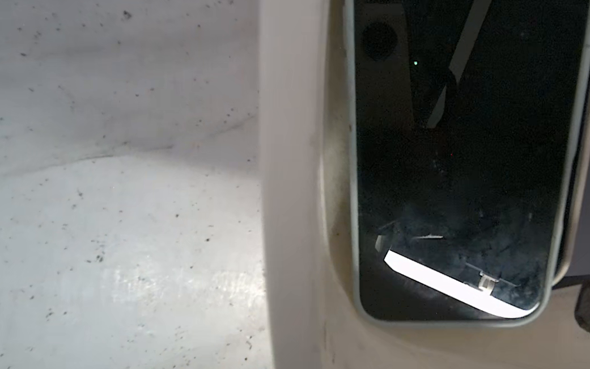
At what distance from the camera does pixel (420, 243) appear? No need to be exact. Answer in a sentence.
From where the picture was taken, pixel (420, 243) is about 131 mm away.
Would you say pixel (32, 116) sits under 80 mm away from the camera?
no
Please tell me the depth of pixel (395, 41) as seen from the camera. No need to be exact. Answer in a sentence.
Pixel (395, 41) has a depth from the camera of 114 mm.
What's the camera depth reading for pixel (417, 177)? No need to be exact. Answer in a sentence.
From the viewpoint of this photo, pixel (417, 177) is 125 mm away.
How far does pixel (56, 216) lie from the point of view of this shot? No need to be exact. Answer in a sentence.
The distance between the lens and pixel (56, 216) is 146 mm.
